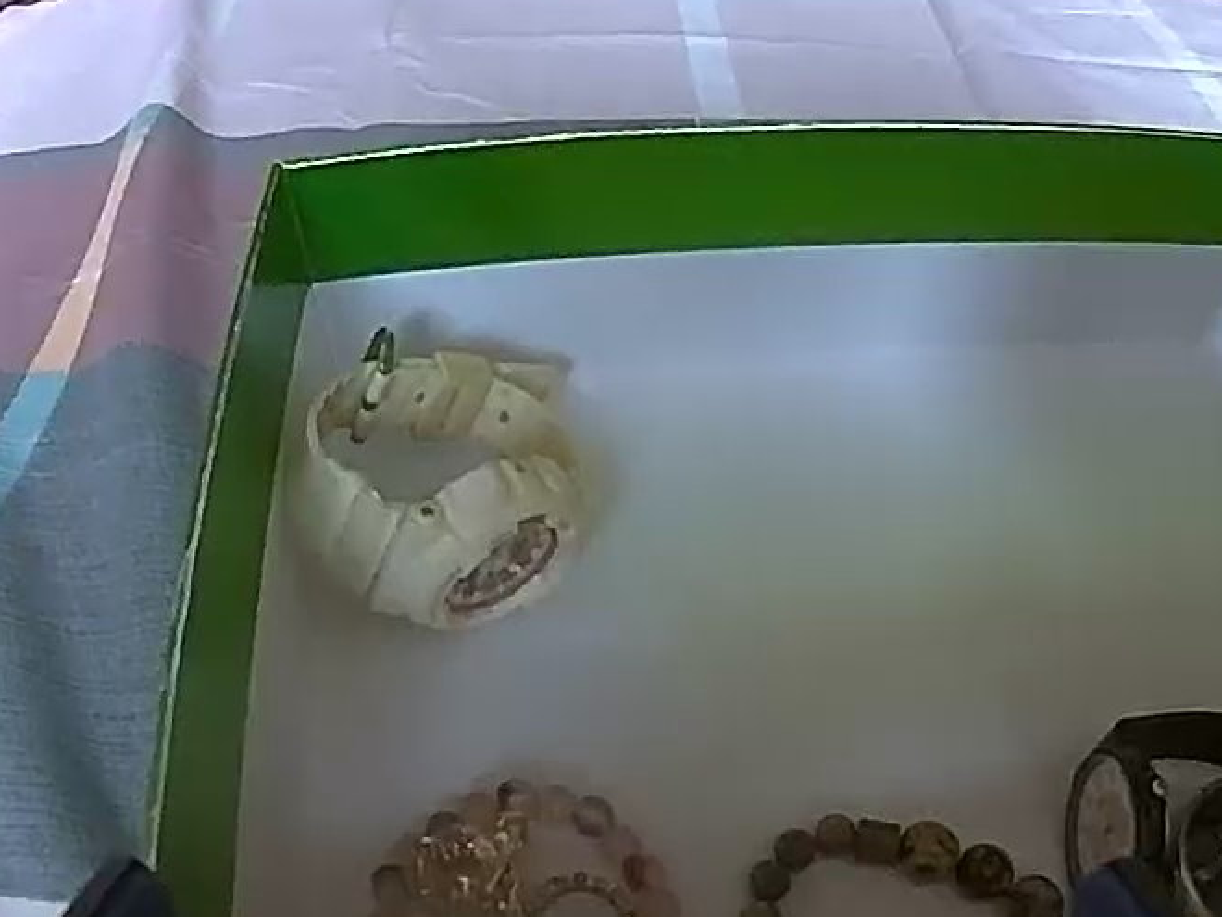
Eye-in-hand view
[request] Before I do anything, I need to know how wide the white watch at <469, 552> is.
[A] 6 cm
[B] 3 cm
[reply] A
